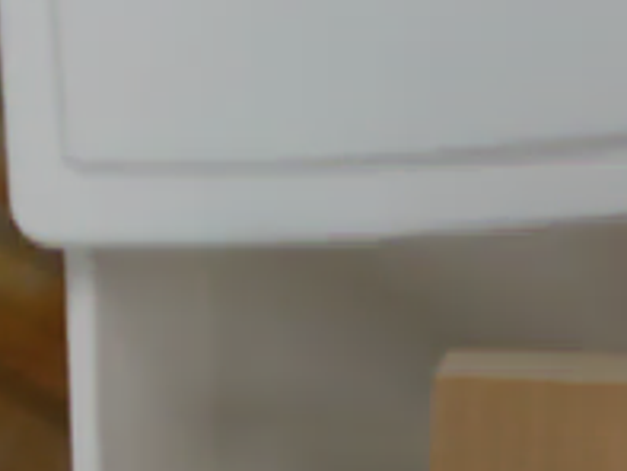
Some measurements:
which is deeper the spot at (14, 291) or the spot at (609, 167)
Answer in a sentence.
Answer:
Measured from the camera, the farther of the spot at (14, 291) and the spot at (609, 167) is the spot at (14, 291).
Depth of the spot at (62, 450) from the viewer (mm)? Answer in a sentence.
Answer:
The camera sees the spot at (62, 450) at a depth of 485 millimetres.
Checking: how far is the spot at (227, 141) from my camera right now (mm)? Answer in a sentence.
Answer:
The spot at (227, 141) lies at roughly 272 millimetres from the camera.
